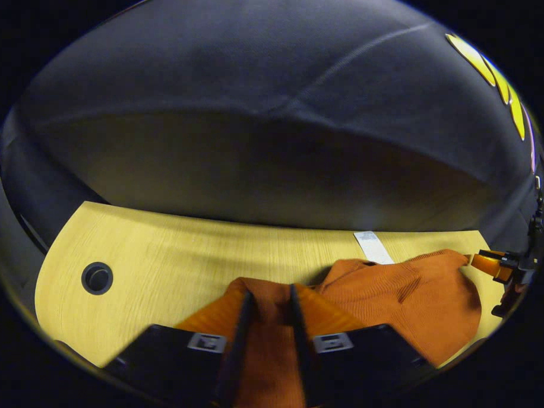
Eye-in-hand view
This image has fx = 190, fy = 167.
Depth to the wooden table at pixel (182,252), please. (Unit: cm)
18.5 centimetres or so.

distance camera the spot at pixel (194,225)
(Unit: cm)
21.6 centimetres.

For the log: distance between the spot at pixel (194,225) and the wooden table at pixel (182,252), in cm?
About 4.3 centimetres.

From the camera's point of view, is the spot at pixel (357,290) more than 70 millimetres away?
Yes

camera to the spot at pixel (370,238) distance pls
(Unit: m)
Roughly 0.241 metres from the viewpoint.

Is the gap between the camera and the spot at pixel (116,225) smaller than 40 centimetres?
Yes

